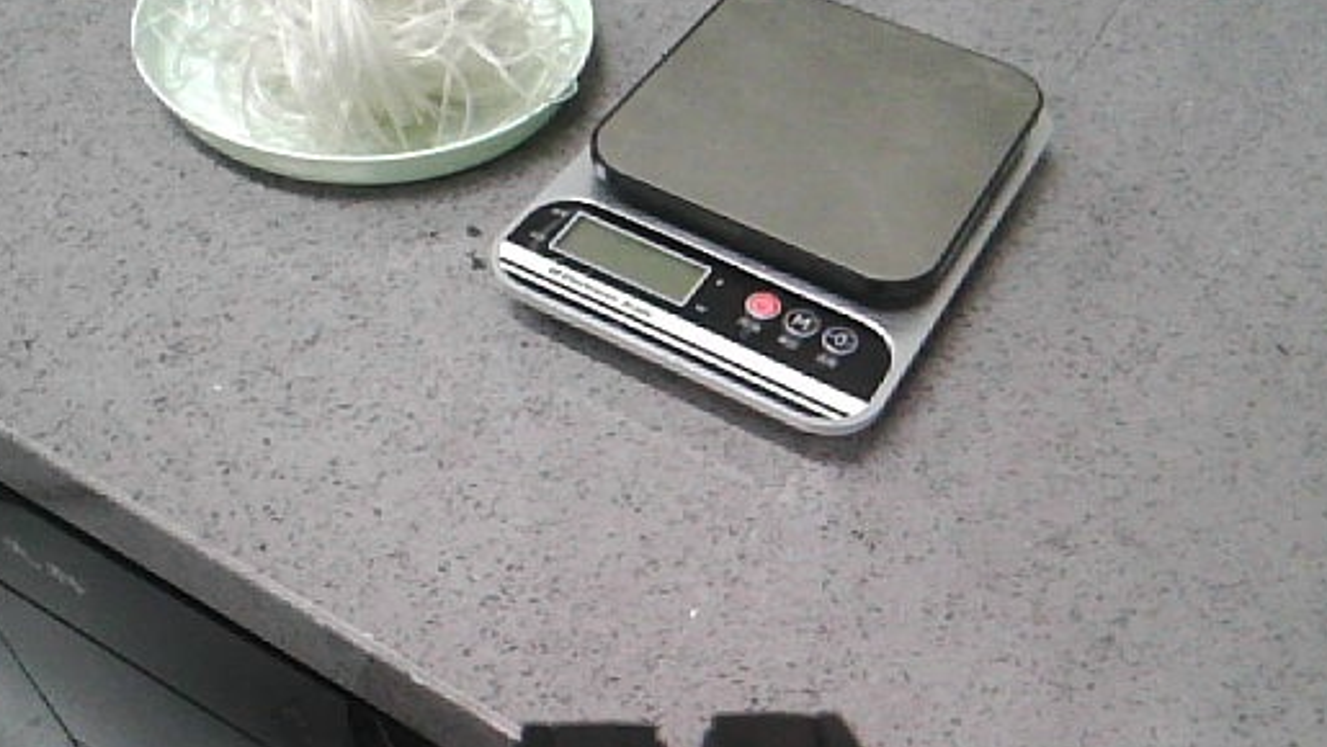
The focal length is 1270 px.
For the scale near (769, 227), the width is 14.1 cm.
